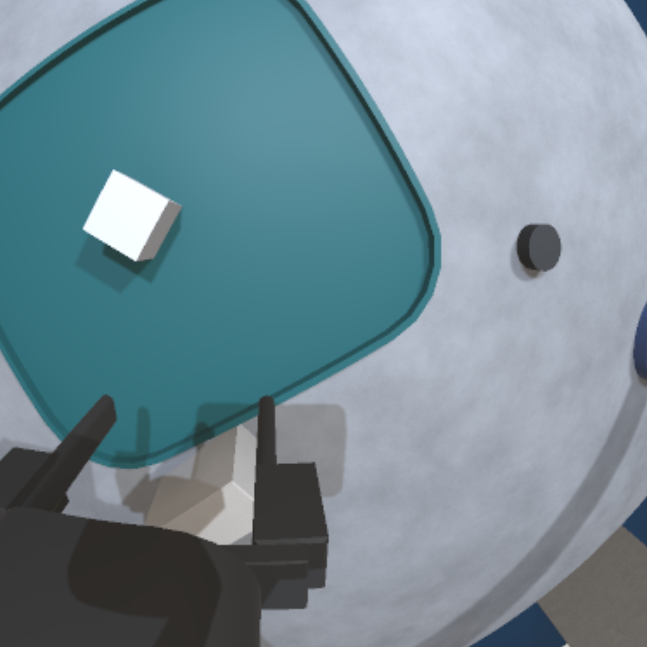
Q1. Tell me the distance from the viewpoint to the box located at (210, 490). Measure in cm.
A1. 17.0 cm.

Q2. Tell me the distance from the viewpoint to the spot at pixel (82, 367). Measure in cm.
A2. 20.1 cm.

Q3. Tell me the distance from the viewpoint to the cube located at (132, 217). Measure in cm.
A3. 15.9 cm.

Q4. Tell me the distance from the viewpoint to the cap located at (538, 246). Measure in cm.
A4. 22.3 cm.

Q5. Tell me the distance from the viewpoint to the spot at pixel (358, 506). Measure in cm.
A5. 25.7 cm.

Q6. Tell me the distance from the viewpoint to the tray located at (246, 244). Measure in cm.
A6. 20.3 cm.

